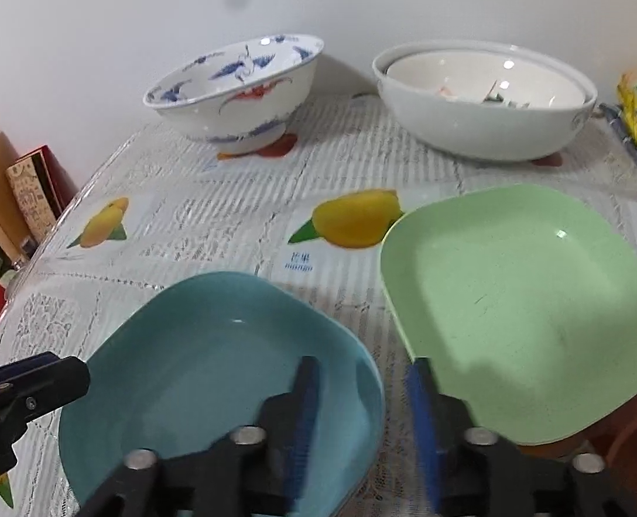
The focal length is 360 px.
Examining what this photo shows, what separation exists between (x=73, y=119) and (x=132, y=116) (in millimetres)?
150

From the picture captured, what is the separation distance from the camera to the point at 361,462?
12.4 centimetres

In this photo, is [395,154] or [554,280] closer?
[554,280]

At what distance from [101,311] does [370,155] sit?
245 mm

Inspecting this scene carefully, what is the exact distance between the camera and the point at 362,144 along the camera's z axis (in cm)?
30.6

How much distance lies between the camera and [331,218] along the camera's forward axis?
0.766 ft

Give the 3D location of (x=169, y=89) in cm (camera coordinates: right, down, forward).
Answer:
(-16.4, -18.0, 33.4)

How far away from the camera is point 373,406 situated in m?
0.133

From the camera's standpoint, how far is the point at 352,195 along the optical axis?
247 millimetres

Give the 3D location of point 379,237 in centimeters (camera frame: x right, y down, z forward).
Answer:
(3.7, -1.3, 22.0)

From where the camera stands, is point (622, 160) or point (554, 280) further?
point (622, 160)

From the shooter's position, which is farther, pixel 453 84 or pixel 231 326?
pixel 453 84

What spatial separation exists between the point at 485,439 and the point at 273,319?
12.4cm

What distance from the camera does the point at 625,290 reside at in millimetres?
148

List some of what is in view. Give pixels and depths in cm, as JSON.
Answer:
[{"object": "pale green square plate", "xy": [521, 306], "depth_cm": 17.1}, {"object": "wide white ceramic bowl", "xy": [480, 113], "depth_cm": 20.3}]

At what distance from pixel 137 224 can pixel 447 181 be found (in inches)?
10.17

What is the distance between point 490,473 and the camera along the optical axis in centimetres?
5.9

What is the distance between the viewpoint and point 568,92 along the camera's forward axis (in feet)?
0.793
